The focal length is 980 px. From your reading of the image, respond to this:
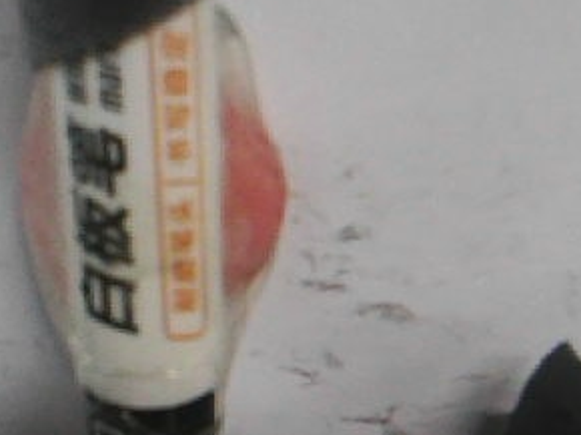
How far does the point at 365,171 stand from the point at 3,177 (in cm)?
4.3

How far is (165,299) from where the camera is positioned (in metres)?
0.093

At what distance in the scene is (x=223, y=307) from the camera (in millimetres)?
99

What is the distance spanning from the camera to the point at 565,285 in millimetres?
123

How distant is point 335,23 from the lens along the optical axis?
11.0 cm

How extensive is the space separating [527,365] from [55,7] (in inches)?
2.95

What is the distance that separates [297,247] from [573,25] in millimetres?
39

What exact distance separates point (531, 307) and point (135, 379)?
0.053 m

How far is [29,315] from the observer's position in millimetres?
122

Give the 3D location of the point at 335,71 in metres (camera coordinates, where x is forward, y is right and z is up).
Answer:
(0.112, 0.005, 0.016)

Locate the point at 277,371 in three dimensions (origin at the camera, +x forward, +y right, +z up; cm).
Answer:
(12.6, -0.2, -2.0)

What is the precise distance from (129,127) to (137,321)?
0.019 meters

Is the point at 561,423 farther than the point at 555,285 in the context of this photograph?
No

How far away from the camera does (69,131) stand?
88 mm

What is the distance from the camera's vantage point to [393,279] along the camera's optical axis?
122 millimetres

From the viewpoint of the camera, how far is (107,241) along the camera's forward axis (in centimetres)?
9.0

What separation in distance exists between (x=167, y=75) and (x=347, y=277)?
0.149 feet

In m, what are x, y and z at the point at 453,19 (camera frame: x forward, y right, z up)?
(0.111, 0.018, 0.022)

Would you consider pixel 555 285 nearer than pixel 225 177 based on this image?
No

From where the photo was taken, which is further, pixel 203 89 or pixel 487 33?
pixel 487 33

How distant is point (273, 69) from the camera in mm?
112
